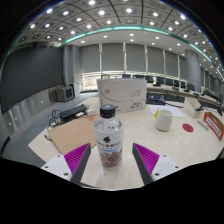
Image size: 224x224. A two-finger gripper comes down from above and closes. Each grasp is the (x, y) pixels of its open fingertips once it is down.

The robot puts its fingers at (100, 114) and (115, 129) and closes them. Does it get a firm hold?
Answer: Yes

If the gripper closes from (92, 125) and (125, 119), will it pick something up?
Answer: Yes

